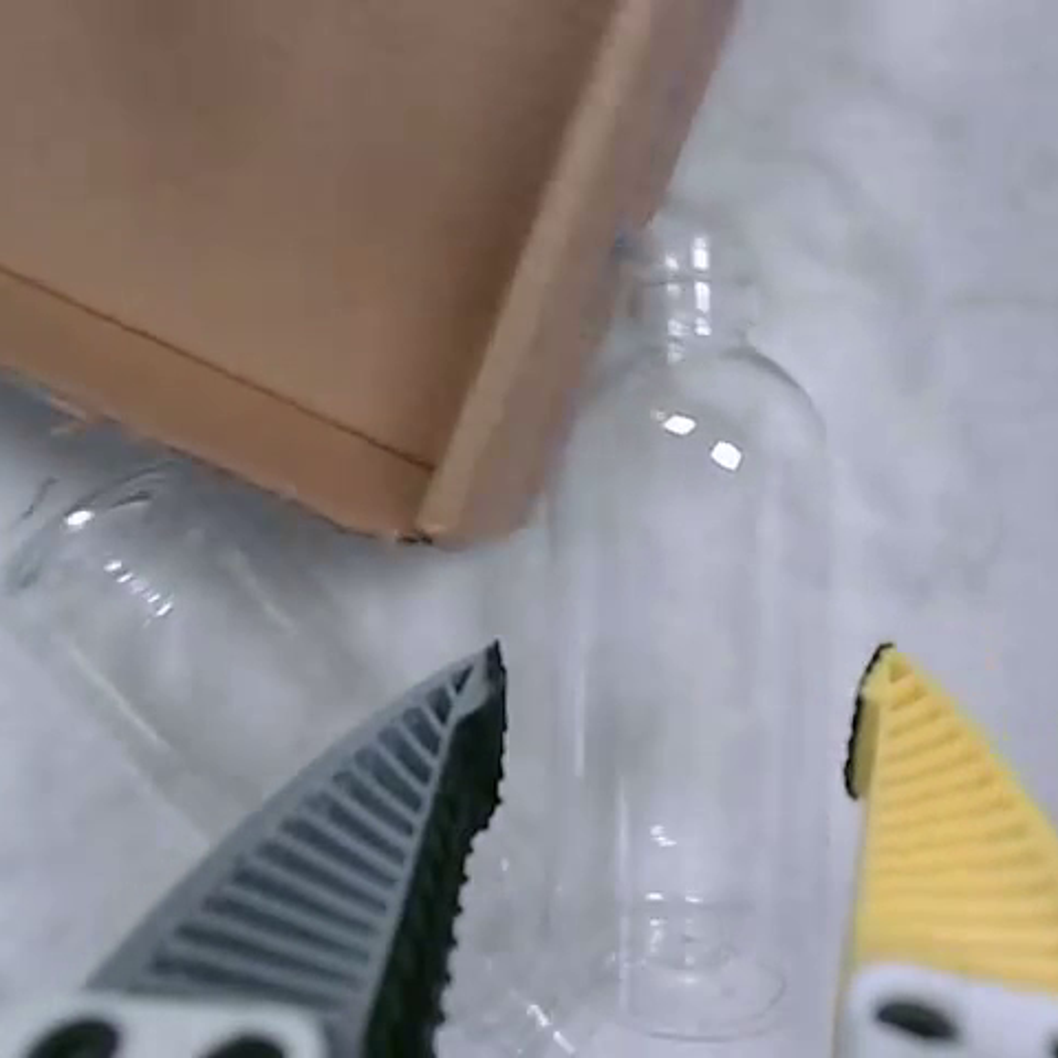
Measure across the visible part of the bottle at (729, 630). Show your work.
Physical span ≈ 4.8 cm
Opposite edges: (556, 628), (825, 632)
Span in the image = sqrt((825 - 556)^2 + (632 - 628)^2) = 269 px
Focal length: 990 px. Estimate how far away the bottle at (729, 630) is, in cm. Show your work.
Distance = focal length * physical span / span in the image = 990 * 4.8 / 269 = 17.7 cm
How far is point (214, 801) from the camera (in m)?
0.191
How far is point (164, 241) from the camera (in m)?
0.189
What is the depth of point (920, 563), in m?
0.172
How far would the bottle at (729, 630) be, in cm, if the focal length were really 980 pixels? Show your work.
Distance = focal length * physical span / span in the image = 980 * 4.8 / 269 = 17.5 cm
